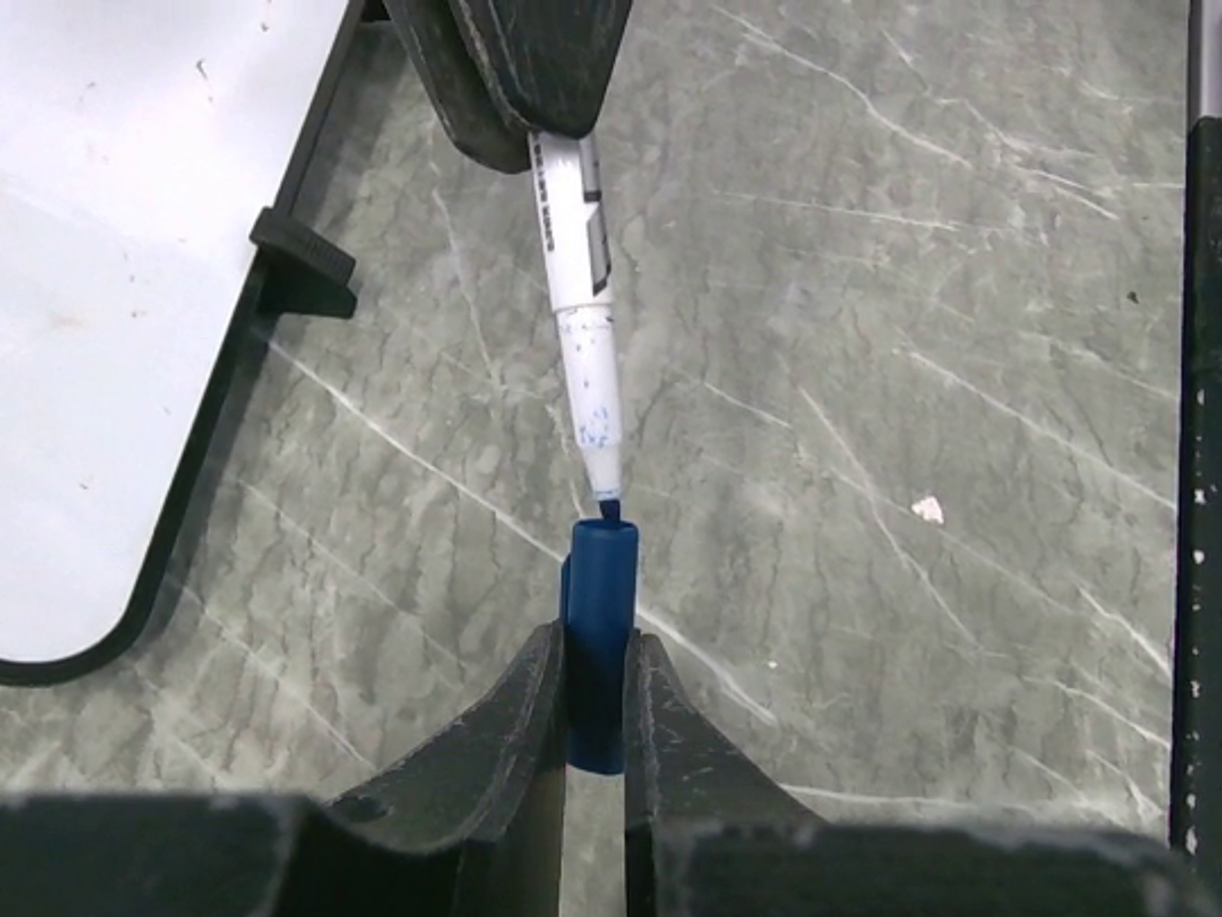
wondering how long the white marker at (x=564, y=164) is
I need it in inches.
2.1 in
Camera distance of the whiteboard at (x=107, y=141), in inches?
10.1 in
